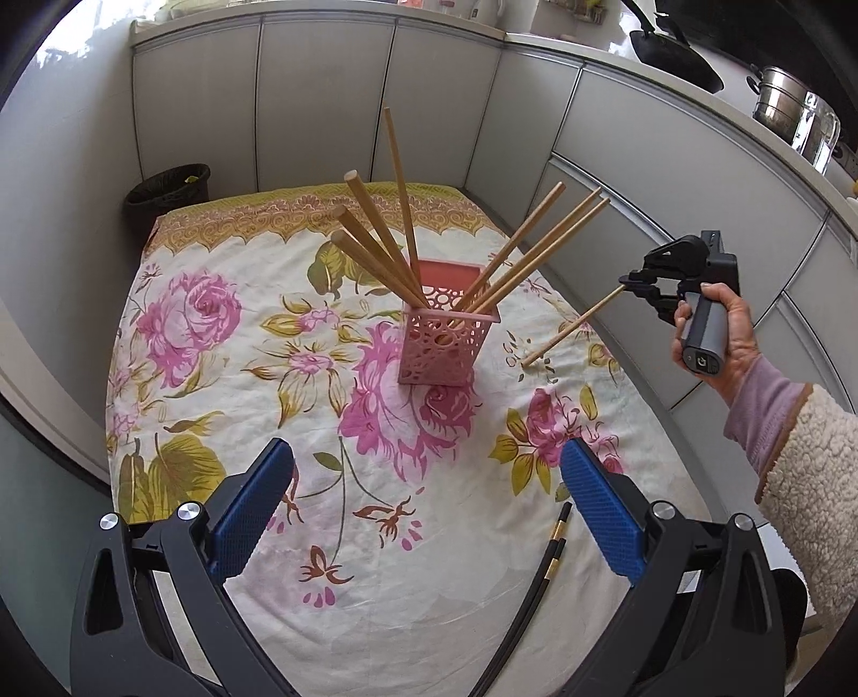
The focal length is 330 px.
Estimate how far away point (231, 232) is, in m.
0.415
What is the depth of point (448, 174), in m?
1.182
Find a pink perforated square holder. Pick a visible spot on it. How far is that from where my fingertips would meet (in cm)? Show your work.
Where the fingertips would meet: at (429, 437), depth ≈ 13.1 cm
Pink perforated square holder: at (442, 342), depth ≈ 27.9 cm
Forward = object depth − fingertip depth = 27.9 − 13.1 = 14.8 cm
Right of the fingertips ≈ 1.1 cm
Down from the fingertips ≈ -4.2 cm
Distance = √(forward² + right² + down²) = √(14.8² + 1.1² + (-4.2)²) = 15.4 cm
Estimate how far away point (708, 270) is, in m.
0.230
